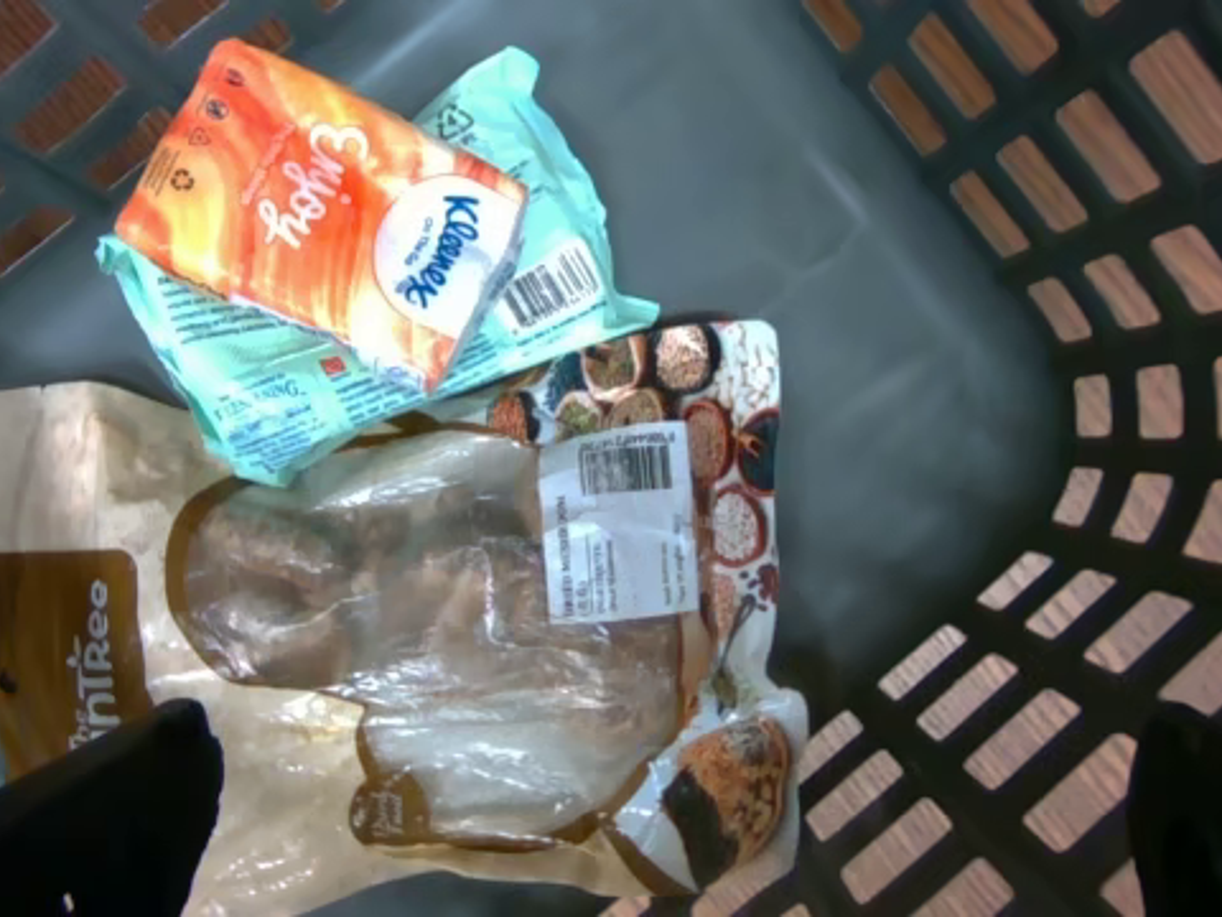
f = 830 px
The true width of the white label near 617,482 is 1.5 inches.
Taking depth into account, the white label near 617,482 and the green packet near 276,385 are 3.6 inches apart.
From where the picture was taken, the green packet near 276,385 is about 8.2 inches away.
